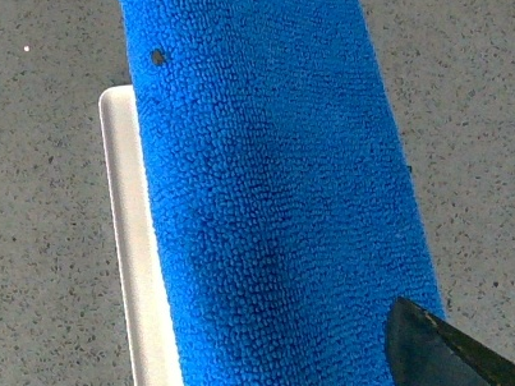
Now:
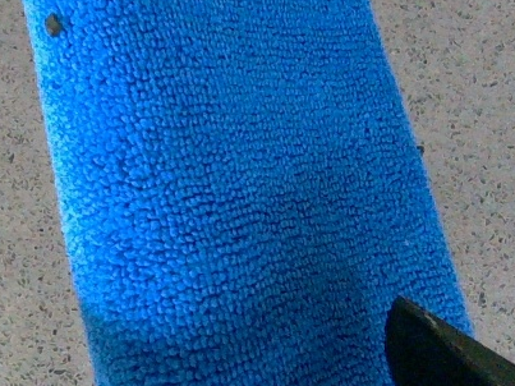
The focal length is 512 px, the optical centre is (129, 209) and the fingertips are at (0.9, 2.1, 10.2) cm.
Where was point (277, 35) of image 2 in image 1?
[310, 75]
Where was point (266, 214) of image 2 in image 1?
[302, 204]
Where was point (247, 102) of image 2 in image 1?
[290, 123]
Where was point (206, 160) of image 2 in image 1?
[264, 161]
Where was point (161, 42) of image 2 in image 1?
[235, 76]
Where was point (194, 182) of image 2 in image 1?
[257, 176]
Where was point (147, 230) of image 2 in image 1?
[225, 207]
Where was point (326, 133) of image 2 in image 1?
[343, 150]
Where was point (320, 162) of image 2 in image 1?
[338, 171]
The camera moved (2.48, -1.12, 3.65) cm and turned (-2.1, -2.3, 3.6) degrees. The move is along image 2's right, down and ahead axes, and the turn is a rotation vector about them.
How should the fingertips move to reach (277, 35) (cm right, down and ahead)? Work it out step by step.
Same point in image 1: (310, 75)
Lens distortion: small
Corrected for the turn = (310, 75) rotated by (2.1, 2.3, -3.6) degrees = (326, 40)
Shift in x = 326 - 277 = 49 px
Pixels from centre = 326 - 129 = 197 px
Depth = (focal length * move right - pixels from centre * move ahead) / shift = (512 * 2.48 - 197 * 3.65) / 49 = (1269.76 - 719.05) / 49 = 550.71 / 49 = 11.2 cm
Right of the camera = (x - centre x) * depth / focal length = (277 - 129) * 11.2 / 512 = 3.2 cm
Down from the camera = (y - centre y) * depth / focal length = (35 - 209) * 11.2 / 512 = -3.8 cm
Offset = (right, down, depth) - fingertips = (3.2, -3.8, 11.2) - (0.9, 2.1, 10.2) = (2.3, -5.9, 1.0) cm
Between the fingers? no
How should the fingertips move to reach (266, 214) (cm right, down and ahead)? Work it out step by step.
Same point in image 1: (302, 204)
Lens distortion: small
Corrected for the turn = (302, 204) rotated by (2.1, 2.3, -3.6) degrees = (324, 173)
Shift in x = 324 - 266 = 58 px
Pixels from centre = 324 - 129 = 195 px
Depth = (focal length * move right - pixels from centre * move ahead) / shift = (512 * 2.48 - 195 * 3.65) / 58 = (1269.76 - 711.75) / 58 = 558.01 / 58 = 9.6 cm
Right of the camera = (x - centre x) * depth / focal length = (266 - 129) * 9.6 / 512 = 2.6 cm
Down from the camera = (y - centre y) * depth / focal length = (214 - 209) * 9.6 / 512 = 0.1 cm
Offset = (right, down, depth) - fingertips = (2.6, 0.1, 9.6) - (0.9, 2.1, 10.2) = (1.7, -2.0, -0.6) cm
Between the fingers? no
